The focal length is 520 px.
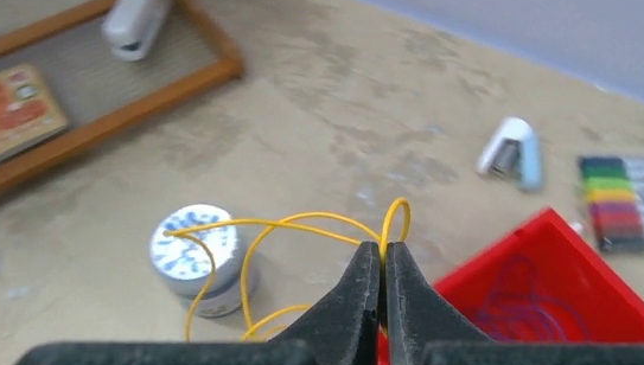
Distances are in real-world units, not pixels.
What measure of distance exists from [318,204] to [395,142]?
10.0 centimetres

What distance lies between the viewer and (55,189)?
1.638 feet

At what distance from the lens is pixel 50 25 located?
0.596 metres

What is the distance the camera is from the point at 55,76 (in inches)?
22.44

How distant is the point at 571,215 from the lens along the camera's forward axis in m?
0.440

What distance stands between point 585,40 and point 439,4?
16.4 cm

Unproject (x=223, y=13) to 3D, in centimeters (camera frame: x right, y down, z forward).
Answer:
(-11.1, -19.5, 62.2)

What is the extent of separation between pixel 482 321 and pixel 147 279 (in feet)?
0.898

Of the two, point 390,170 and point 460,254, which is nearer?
point 460,254

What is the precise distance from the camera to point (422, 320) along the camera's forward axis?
86mm

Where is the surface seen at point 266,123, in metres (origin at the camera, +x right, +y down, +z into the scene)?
(-0.053, -0.058, 0.525)

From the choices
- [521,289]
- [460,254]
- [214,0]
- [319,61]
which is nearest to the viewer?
[521,289]

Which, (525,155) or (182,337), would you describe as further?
(525,155)

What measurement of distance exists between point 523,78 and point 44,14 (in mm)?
546

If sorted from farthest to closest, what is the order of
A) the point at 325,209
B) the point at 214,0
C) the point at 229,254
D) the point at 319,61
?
1. the point at 214,0
2. the point at 319,61
3. the point at 325,209
4. the point at 229,254

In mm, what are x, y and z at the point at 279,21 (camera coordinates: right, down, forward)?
(-47, -185, 609)

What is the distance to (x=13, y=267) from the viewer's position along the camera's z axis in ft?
1.501

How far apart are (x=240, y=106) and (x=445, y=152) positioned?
213 mm

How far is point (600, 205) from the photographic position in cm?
43.0

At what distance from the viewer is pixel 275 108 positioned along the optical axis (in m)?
0.536

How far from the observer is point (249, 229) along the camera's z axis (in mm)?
459

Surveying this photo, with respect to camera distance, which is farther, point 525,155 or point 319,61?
point 319,61

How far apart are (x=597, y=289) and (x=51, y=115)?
0.492 meters
